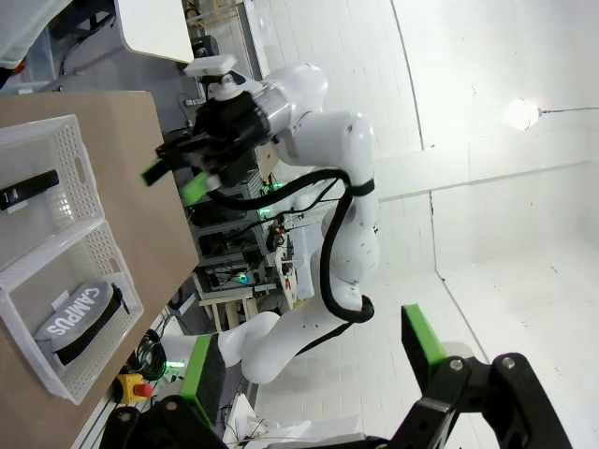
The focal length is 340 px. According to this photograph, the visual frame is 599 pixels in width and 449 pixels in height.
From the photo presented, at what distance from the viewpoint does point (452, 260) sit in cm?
436.3

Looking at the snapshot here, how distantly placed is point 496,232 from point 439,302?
1.380 meters

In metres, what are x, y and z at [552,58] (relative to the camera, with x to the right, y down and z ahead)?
(3.284, -2.242, 3.141)

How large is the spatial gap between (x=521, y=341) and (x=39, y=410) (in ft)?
12.057

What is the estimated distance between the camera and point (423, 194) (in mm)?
4075

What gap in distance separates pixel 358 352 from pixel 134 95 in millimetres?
3263

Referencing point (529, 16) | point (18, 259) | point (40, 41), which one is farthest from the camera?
point (529, 16)

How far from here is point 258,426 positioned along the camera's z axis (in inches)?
47.62

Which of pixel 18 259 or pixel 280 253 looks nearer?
pixel 18 259

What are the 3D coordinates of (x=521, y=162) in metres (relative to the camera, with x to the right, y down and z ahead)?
(2.909, -0.895, 3.771)

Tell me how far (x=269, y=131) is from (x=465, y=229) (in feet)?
14.234

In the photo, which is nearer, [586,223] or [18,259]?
[18,259]

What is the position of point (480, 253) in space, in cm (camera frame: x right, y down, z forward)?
(249.9, 31.8, 428.6)

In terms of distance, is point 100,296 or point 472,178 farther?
point 472,178

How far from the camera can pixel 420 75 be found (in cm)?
353.3

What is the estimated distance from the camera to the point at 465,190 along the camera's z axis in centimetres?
400.2

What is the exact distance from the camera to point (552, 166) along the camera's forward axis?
3713 mm

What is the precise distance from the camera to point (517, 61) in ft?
10.720

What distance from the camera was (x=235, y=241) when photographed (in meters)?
2.867

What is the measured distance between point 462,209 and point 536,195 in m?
1.182

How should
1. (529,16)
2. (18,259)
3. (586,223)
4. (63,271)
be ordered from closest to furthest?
(18,259) → (63,271) → (529,16) → (586,223)

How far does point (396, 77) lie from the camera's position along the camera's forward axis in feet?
11.753

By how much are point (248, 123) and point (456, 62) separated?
3992 millimetres
